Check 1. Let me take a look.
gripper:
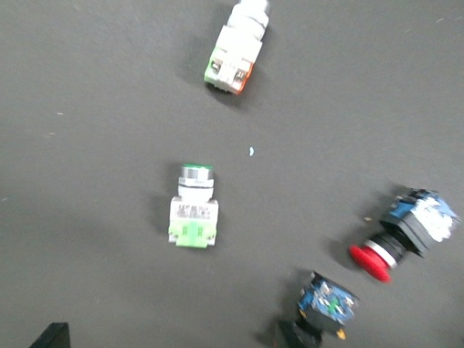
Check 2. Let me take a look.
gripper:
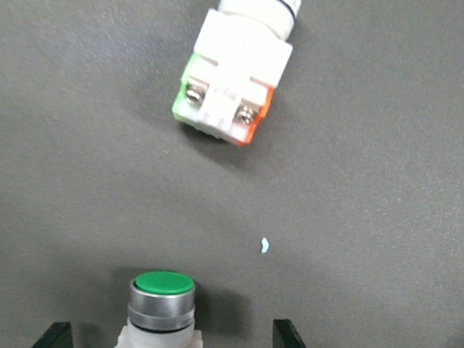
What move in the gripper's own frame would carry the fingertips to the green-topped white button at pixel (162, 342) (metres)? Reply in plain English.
Travel 0.003 metres to the left, 0.013 metres up and 0.026 metres back.
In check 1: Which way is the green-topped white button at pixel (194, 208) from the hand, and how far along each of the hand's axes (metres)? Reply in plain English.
It's 0.008 metres to the right, 0.055 metres up and 0.110 metres forward.
